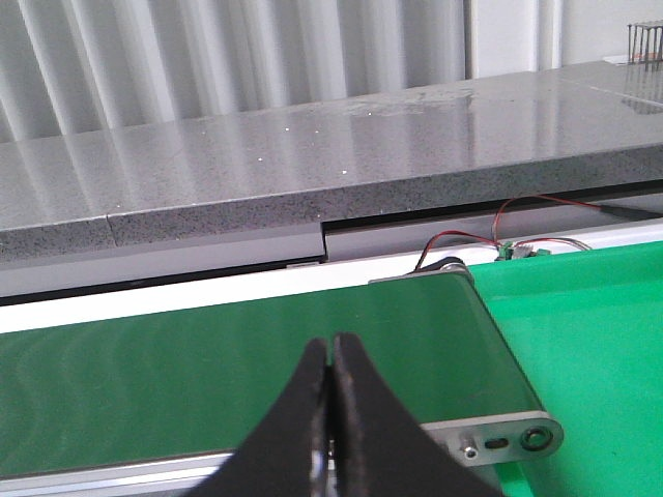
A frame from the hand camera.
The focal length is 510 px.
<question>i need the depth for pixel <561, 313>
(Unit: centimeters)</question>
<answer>44 cm or so.</answer>
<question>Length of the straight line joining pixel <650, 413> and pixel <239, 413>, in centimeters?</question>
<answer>The distance is about 26 cm.</answer>
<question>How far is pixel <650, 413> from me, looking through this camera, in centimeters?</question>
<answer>Roughly 33 cm.</answer>
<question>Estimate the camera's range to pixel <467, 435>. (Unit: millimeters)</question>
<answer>252 mm from the camera.</answer>
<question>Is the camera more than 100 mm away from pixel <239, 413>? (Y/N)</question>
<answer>Y</answer>
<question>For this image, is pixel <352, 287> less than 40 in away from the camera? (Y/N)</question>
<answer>Y</answer>
